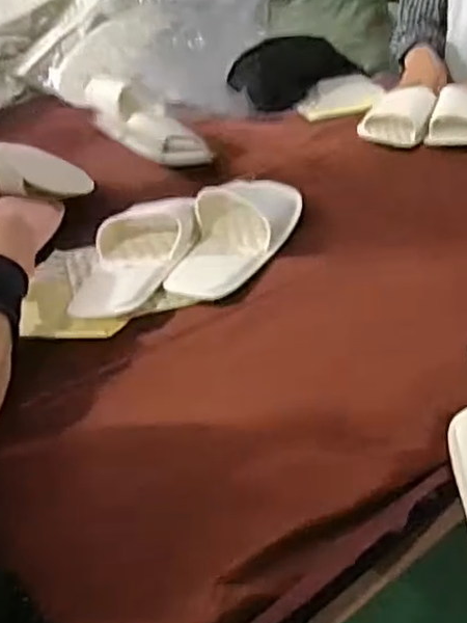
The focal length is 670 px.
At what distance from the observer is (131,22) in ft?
4.255

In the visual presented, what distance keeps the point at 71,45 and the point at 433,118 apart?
0.719 metres

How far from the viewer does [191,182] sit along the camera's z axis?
40.10 inches

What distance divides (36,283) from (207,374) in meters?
0.268

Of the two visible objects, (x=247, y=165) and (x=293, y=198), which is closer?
(x=293, y=198)

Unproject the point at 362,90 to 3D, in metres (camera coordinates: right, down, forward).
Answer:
(0.238, -0.395, 1.245)

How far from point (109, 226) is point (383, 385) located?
0.380 metres

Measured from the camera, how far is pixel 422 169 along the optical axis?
1010mm

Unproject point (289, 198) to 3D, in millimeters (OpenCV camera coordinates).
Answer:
(72, -138, 857)

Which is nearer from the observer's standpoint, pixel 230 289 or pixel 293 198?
pixel 230 289

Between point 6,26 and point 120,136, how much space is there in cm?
58.8

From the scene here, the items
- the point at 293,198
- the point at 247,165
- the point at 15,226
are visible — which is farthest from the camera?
the point at 247,165

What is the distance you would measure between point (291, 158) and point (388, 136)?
0.152m

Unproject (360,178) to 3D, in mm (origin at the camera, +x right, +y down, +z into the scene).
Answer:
(190, -193, 1001)

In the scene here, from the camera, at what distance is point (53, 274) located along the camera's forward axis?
2.644 ft

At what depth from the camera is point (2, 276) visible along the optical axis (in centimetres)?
66.3

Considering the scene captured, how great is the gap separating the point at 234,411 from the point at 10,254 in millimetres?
285

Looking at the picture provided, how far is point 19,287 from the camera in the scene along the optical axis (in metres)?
0.676

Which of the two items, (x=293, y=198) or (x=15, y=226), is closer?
(x=15, y=226)

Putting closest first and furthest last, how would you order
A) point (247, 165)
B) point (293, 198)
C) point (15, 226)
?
point (15, 226), point (293, 198), point (247, 165)

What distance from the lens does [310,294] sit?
2.292 feet

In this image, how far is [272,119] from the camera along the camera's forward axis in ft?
3.810

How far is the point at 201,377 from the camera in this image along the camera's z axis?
62.6cm
